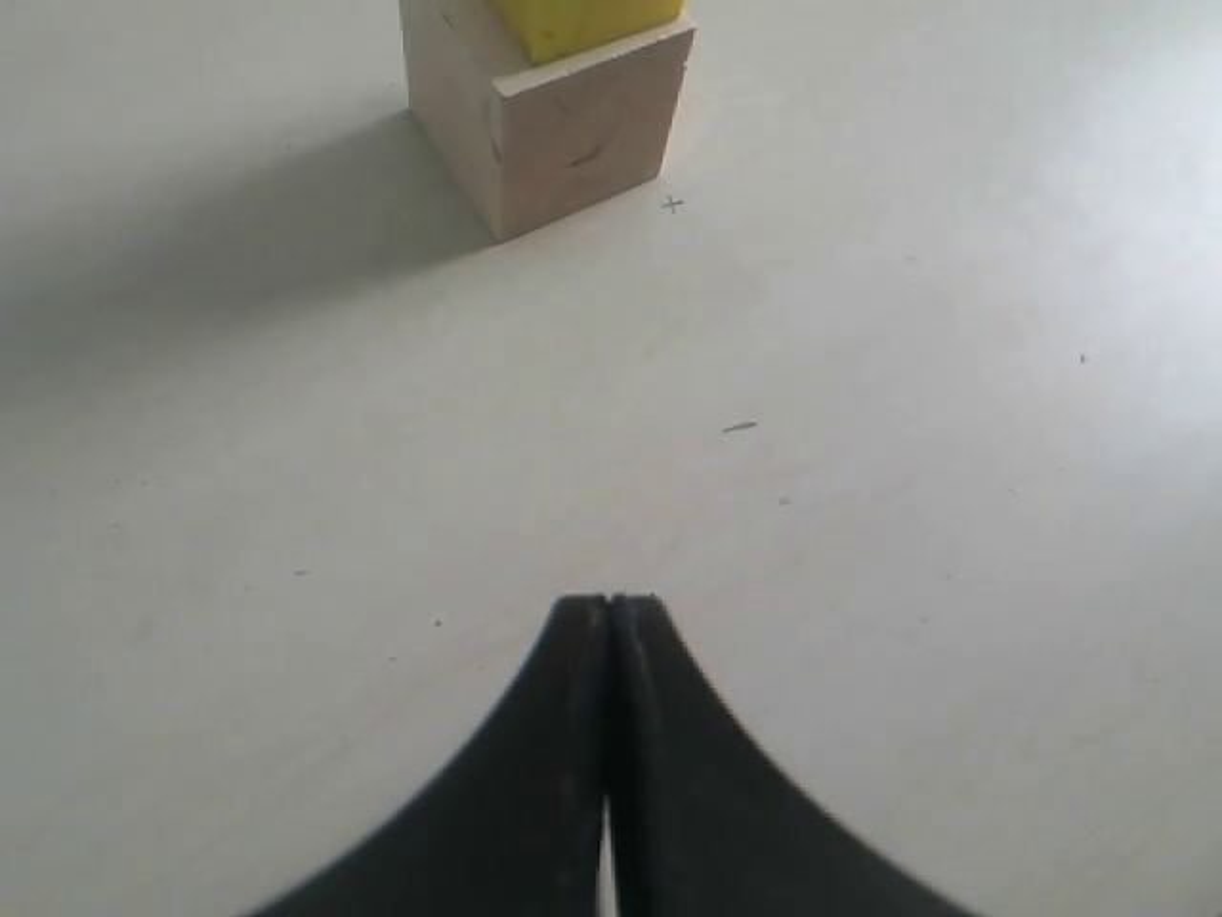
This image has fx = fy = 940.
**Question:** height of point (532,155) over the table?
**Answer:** Its height is 5 centimeters.

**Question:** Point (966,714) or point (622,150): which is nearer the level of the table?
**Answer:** Point (966,714) is lower.

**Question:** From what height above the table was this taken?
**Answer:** The camera is at 31 centimeters.

